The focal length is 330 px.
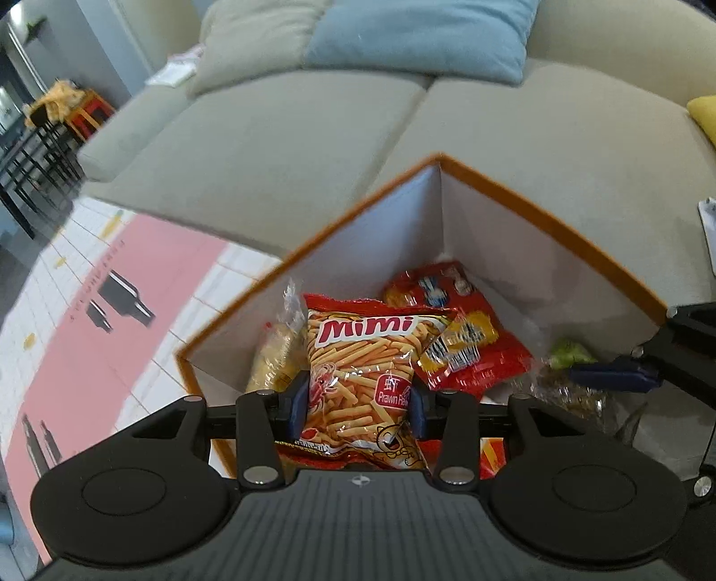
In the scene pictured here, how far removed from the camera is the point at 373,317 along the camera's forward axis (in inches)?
5.77

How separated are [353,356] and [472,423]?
0.209 ft

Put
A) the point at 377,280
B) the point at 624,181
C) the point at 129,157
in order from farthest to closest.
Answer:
1. the point at 129,157
2. the point at 624,181
3. the point at 377,280

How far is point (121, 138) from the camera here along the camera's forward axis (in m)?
0.666

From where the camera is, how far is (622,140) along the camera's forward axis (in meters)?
0.310

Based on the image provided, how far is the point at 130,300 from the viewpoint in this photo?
1.212 feet

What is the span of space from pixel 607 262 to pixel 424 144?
0.293 metres

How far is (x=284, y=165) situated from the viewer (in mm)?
423

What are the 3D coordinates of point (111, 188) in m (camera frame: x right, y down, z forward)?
(-0.590, -0.262, 0.597)

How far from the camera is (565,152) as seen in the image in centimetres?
31.7

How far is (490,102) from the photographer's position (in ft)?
1.274

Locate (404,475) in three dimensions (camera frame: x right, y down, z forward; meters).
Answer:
(0.009, 0.036, 0.061)

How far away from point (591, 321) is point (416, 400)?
5.79 inches

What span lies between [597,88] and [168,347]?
0.760m

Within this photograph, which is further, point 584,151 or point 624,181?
point 584,151

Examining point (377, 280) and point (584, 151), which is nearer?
point (377, 280)

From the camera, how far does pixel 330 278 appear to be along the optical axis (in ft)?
0.696

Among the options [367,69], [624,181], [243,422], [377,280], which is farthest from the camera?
[367,69]

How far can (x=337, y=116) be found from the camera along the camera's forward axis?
454mm

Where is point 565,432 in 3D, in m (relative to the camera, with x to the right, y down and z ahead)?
(0.055, 0.036, 0.072)

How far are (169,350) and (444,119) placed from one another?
442 millimetres

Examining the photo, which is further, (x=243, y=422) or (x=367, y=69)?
(x=367, y=69)

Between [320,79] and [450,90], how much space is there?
260 millimetres
